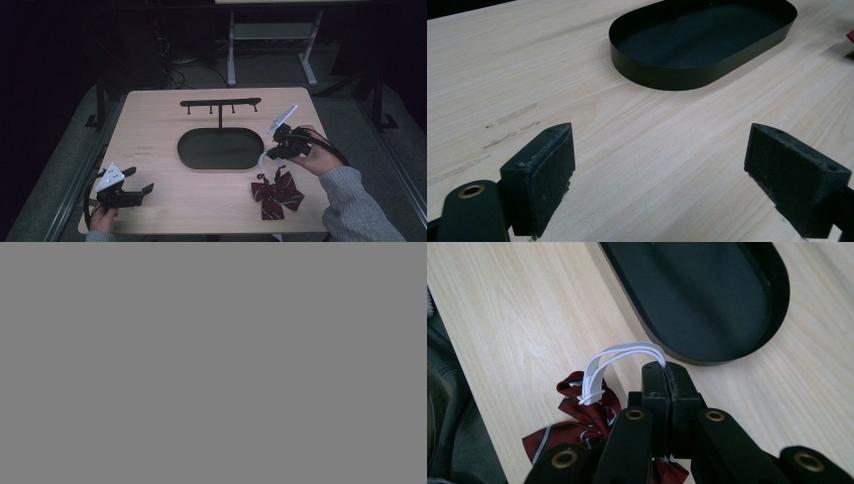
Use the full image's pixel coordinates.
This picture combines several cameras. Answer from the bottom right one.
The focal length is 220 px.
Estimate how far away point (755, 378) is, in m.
0.232
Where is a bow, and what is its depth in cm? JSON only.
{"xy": [583, 417], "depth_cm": 20.6}
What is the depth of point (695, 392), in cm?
7.8
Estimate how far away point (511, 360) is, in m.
0.238
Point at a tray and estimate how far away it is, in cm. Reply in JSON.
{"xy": [774, 308], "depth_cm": 23.7}
